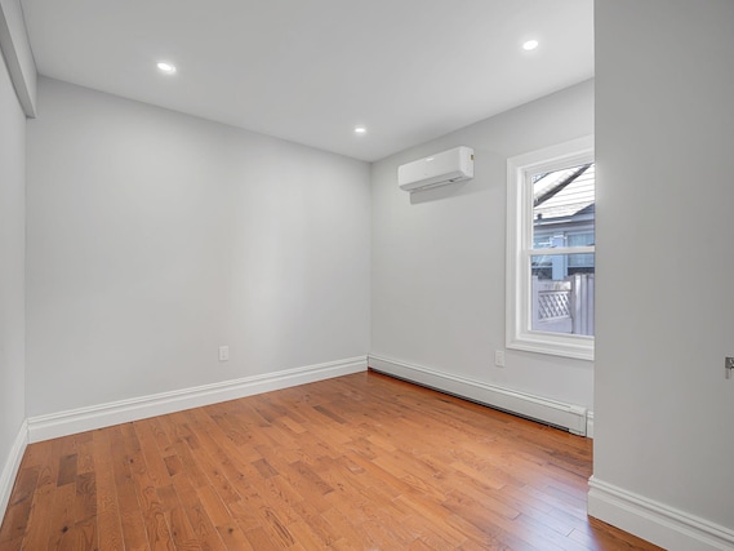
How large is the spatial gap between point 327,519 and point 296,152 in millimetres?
3230

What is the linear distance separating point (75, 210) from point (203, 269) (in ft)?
3.07

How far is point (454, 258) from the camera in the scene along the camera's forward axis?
11.3ft

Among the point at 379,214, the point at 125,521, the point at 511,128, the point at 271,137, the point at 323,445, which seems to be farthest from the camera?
the point at 379,214

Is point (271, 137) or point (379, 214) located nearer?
point (271, 137)

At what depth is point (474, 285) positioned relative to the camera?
3284mm

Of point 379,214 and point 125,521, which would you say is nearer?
point 125,521

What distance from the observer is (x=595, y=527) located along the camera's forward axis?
1.58 metres

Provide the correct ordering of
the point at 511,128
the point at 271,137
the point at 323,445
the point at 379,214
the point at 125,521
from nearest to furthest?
the point at 125,521 → the point at 323,445 → the point at 511,128 → the point at 271,137 → the point at 379,214

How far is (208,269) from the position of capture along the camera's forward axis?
328 centimetres

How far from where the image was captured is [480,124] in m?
3.24

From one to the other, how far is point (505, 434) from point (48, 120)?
12.5ft

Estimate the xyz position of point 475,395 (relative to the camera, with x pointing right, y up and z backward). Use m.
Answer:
(0.96, -1.05, -3.21)

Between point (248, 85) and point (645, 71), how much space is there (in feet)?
7.88

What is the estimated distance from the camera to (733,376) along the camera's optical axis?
4.29 ft

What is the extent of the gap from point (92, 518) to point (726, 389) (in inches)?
108

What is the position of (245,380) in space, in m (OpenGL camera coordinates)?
(-1.12, -0.97, -3.49)

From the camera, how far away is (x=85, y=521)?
5.73 ft

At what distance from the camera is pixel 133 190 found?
2.93 meters

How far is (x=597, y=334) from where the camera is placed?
1.67 m

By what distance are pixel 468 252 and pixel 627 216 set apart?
1.78 meters

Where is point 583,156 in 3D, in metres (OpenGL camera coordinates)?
(1.56, 0.85, -2.59)

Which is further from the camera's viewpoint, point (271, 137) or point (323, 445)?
point (271, 137)
